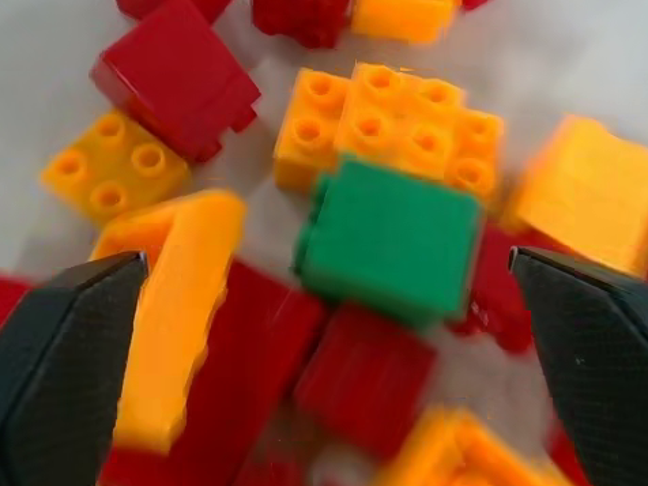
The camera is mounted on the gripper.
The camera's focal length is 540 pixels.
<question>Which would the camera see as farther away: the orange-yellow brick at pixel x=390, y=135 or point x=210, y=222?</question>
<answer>orange-yellow brick at pixel x=390, y=135</answer>
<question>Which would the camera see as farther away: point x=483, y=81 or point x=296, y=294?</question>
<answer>point x=483, y=81</answer>
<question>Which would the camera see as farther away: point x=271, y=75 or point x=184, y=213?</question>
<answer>point x=271, y=75</answer>
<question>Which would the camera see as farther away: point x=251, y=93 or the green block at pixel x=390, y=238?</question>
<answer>point x=251, y=93</answer>
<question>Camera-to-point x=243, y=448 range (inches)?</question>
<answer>4.8</answer>
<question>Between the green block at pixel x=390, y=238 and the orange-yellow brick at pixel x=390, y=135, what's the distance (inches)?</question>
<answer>1.4</answer>
